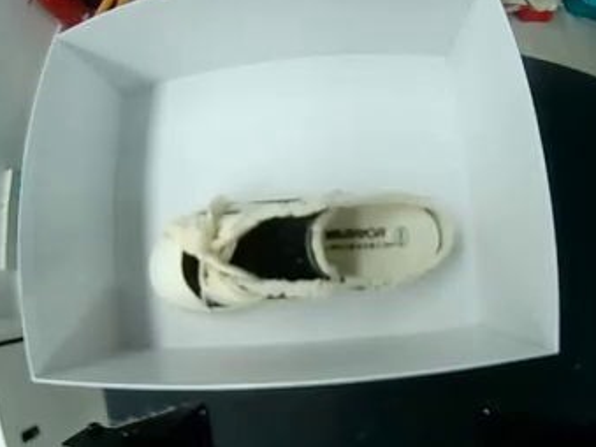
| the shoe at pixel 232,254 width | 3 inches |
| viewer distance to the shoebox at pixel 354,78 | 13 inches |
| depth of the shoe at pixel 232,254 | 11 inches |
